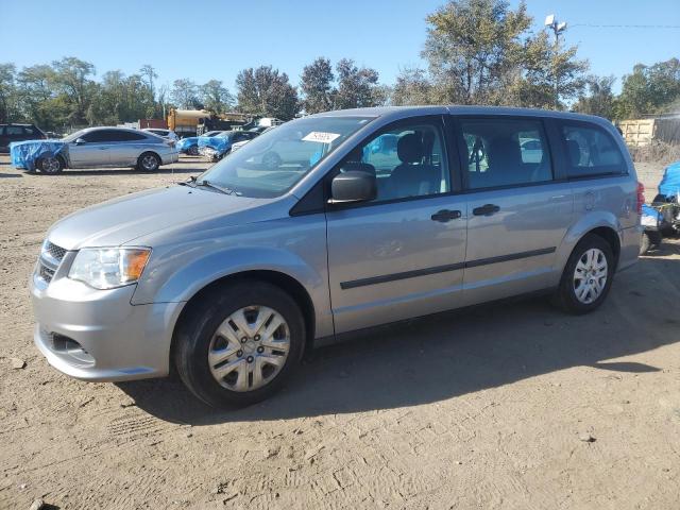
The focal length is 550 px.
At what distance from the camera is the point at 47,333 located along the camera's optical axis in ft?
10.5

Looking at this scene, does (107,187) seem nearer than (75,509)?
No

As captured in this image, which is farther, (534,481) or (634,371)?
(634,371)

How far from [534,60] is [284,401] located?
3015cm

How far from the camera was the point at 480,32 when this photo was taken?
95.0 ft

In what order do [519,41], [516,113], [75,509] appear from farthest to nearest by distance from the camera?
1. [519,41]
2. [516,113]
3. [75,509]

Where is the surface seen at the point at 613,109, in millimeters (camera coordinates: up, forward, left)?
(12839, 48750, -24220)

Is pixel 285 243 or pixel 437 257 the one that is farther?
pixel 437 257

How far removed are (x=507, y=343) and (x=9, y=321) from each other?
160 inches

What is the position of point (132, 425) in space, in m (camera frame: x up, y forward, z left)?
(-0.96, 3.11, 1.17)

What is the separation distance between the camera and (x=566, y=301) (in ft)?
15.8

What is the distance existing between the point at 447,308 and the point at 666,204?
195 inches

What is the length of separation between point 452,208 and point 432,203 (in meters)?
0.16

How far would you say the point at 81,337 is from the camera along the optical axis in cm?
292

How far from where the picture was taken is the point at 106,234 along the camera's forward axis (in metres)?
3.04

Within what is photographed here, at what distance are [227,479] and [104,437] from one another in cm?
82

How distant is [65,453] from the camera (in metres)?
2.84

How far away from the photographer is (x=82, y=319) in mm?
2896

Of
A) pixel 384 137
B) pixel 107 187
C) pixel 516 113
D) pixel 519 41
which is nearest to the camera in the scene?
pixel 384 137

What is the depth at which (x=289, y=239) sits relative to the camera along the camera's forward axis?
10.7ft

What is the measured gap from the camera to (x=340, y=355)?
4066 millimetres

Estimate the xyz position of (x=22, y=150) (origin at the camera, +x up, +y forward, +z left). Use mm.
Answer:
(3269, 17203, 9908)

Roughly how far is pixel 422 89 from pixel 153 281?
30434 millimetres
